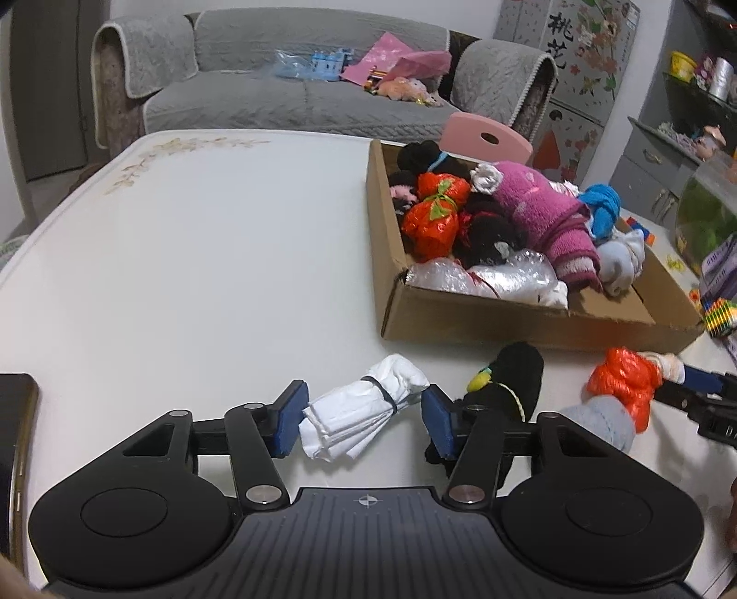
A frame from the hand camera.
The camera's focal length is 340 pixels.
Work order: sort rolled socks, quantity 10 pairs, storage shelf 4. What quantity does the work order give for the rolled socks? 10 pairs
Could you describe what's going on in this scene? A black gripper is reaching over a white table towards a few small tied bundles of cloth or similar soft material. Behind them is a cardboard box holding more colourful bundles, and another gripper shows at the right edge. A grey sofa with some bags and toys on it stands in the background of what looks like a home.
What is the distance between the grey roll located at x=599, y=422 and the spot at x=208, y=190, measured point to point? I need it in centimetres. approximately 35.7 cm
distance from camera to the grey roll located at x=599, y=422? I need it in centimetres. approximately 13.9 cm
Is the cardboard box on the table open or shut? Open at the top
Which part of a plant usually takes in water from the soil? The roots
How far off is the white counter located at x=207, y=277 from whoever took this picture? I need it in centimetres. approximately 21.4 cm
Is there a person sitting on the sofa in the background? No, nobody is sitting on the sofa.
